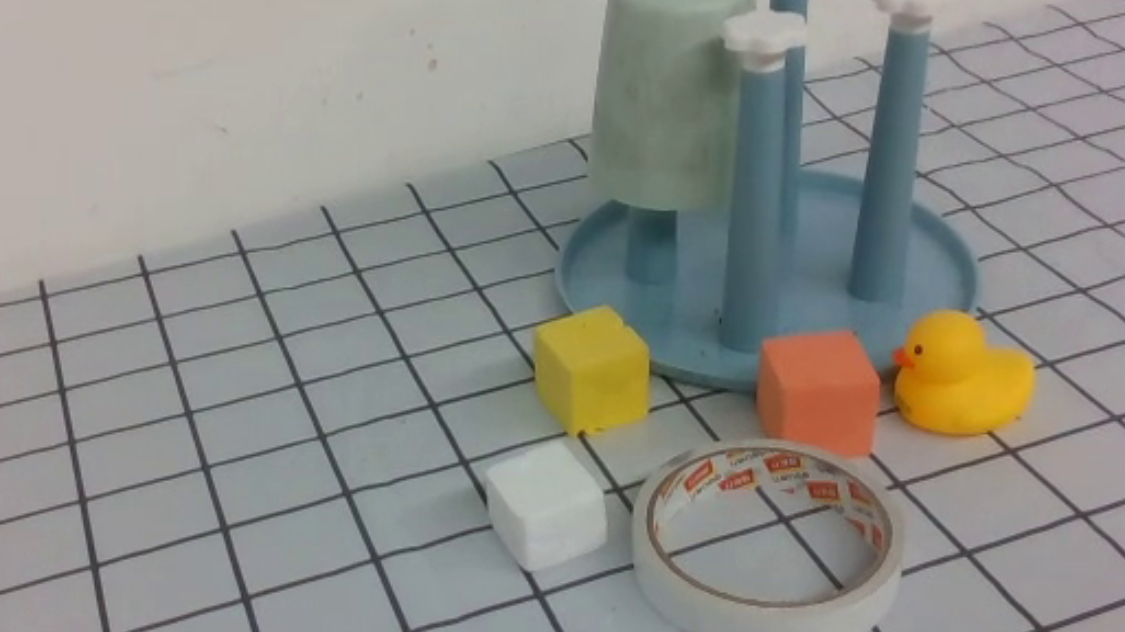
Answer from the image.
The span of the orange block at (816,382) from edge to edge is 4.2 centimeters.
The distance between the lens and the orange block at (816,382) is 45.6 centimeters.
